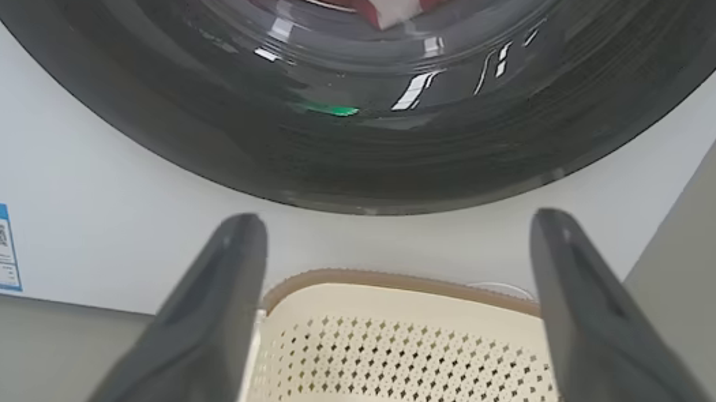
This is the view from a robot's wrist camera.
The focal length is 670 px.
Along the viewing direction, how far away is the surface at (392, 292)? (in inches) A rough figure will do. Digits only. 22
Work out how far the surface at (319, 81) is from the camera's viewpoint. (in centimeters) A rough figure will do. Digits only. 44
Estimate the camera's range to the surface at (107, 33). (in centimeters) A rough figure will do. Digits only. 41
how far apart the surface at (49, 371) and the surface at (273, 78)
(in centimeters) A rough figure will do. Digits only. 36
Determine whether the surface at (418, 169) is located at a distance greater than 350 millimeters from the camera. yes
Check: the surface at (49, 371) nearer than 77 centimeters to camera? yes
